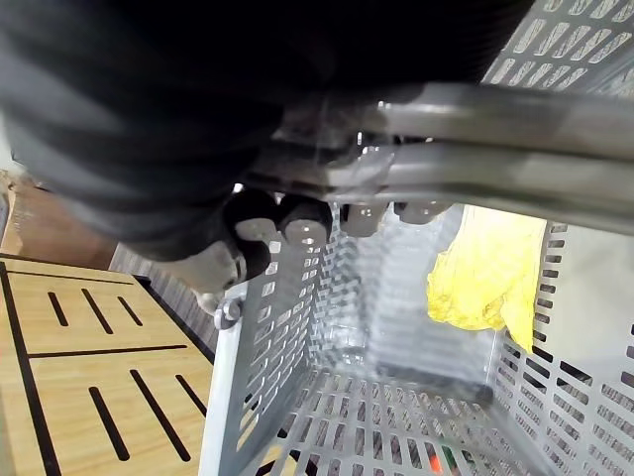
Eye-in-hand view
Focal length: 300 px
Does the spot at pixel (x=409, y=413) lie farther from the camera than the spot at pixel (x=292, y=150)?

yes

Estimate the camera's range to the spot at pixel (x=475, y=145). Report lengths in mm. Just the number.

62

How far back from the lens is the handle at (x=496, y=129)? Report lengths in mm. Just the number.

57

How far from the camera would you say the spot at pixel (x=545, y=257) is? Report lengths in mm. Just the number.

258

